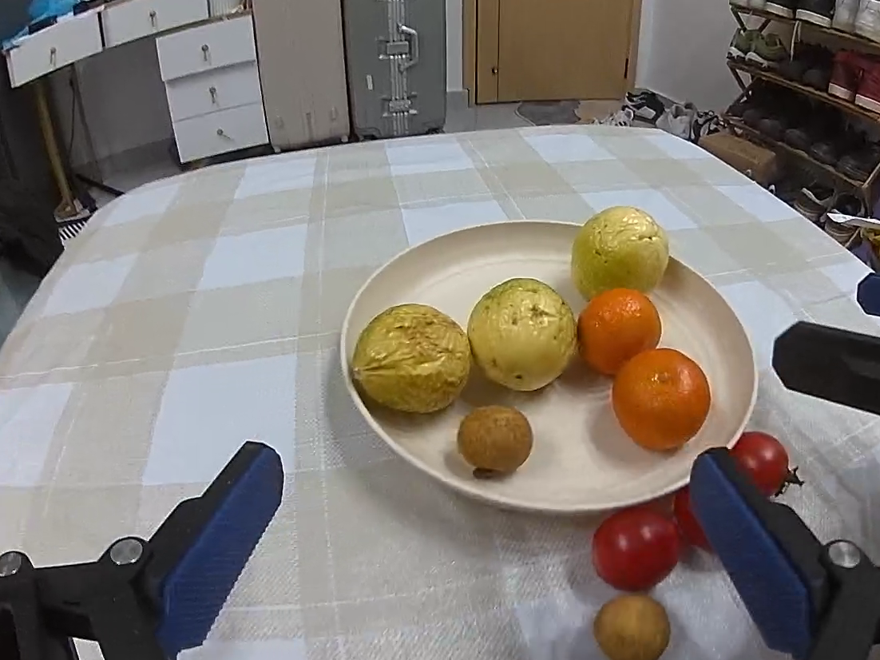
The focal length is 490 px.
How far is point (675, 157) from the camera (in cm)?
58.5
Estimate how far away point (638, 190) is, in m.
0.49
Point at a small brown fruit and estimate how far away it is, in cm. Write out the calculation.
Pixel: (496, 436)
Edge pixels: (457, 434), (532, 443)
Size in the image = √((532 - 457)² + (443 - 434)²) = 76 px
True size ≈ 3.3 cm
Depth = focal length · true size / size in the image = 490 · 3.3 / 76 = 21.3 cm
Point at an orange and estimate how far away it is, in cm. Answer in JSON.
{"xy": [660, 389], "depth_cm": 21.2}
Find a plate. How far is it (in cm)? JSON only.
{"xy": [584, 465], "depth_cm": 22.1}
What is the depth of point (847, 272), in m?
0.38
